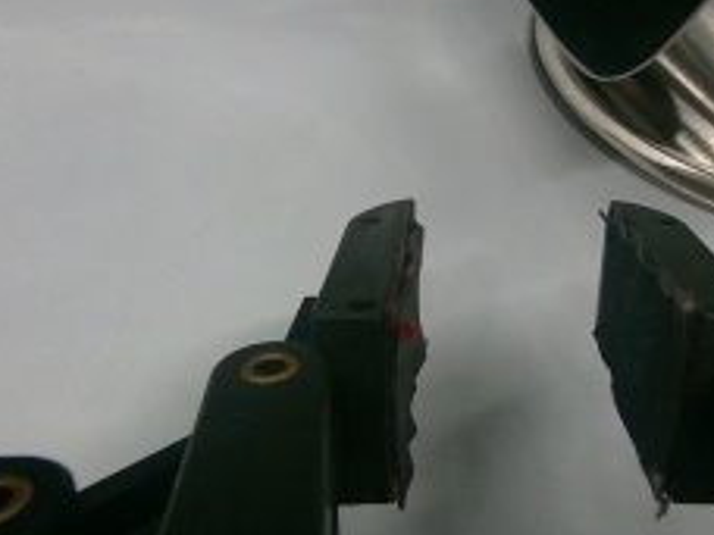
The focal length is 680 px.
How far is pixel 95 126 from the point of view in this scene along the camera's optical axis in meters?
0.182

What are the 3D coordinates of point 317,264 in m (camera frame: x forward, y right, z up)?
(0.150, -0.008, 0.001)

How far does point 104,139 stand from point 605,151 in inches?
4.98

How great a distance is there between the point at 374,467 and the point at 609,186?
0.361 ft

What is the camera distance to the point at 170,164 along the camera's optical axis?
0.172 meters

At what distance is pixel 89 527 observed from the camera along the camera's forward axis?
0.064 meters

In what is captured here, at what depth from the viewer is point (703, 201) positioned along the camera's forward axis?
0.150 meters

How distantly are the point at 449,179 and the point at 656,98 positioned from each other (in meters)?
0.060

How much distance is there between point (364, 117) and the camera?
179mm

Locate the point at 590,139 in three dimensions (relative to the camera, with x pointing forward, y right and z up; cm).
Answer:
(16.9, 6.1, 3.3)

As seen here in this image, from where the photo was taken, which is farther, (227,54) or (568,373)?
(227,54)

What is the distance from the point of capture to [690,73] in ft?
0.561

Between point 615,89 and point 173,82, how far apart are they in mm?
119

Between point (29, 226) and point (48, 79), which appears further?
point (48, 79)

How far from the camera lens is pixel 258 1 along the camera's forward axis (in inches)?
8.48

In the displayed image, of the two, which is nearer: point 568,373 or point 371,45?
point 568,373

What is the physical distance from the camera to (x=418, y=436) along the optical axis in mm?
124

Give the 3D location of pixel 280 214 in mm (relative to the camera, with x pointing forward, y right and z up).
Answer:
(160, -17, 12)

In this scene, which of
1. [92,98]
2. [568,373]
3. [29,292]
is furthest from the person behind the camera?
[92,98]

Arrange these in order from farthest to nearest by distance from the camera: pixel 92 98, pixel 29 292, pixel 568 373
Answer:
pixel 92 98, pixel 29 292, pixel 568 373

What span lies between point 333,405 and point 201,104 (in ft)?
0.442

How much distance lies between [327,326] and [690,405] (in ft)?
0.129

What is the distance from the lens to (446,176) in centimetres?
16.4
